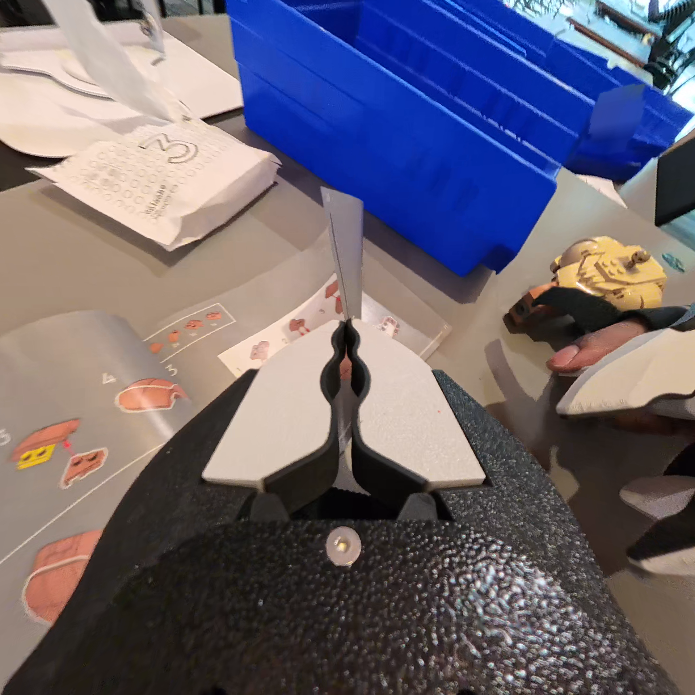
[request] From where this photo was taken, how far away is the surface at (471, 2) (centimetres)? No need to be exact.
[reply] about 52 centimetres
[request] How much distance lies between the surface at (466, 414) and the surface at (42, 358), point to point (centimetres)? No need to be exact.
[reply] about 16 centimetres
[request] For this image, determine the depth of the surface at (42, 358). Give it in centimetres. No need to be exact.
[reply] about 12 centimetres
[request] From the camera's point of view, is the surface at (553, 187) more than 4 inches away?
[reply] yes
